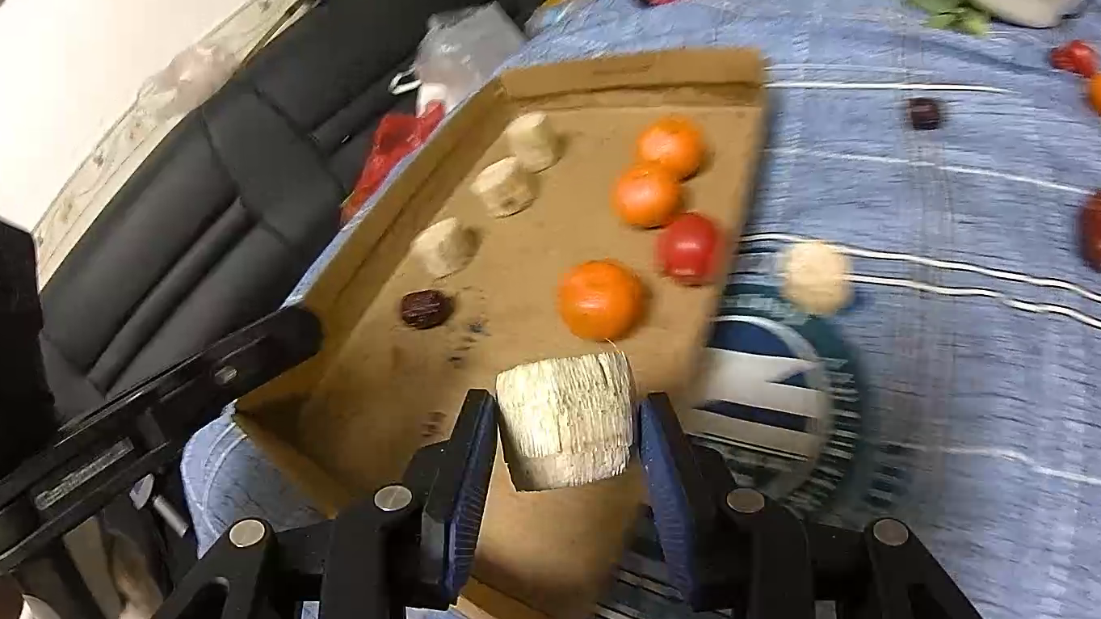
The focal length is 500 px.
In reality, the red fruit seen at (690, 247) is 2.8 cm wide.
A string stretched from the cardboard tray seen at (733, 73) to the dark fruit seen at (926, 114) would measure 12.1 cm.
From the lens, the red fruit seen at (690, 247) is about 19.4 cm away.
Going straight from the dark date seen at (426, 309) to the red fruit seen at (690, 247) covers 13.0 cm.
